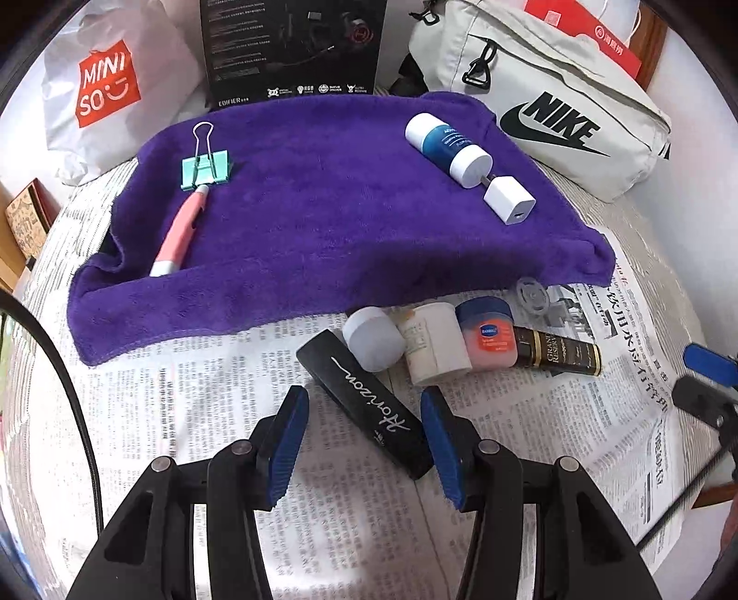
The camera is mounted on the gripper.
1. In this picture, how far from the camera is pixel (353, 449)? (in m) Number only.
0.118
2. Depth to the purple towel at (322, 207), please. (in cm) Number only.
17.6
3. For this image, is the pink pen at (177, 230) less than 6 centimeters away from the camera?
No.
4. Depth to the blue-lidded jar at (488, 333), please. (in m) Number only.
0.128
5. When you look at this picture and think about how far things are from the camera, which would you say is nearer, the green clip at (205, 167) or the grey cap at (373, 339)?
grey cap
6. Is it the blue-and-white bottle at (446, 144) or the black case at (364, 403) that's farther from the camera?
blue-and-white bottle
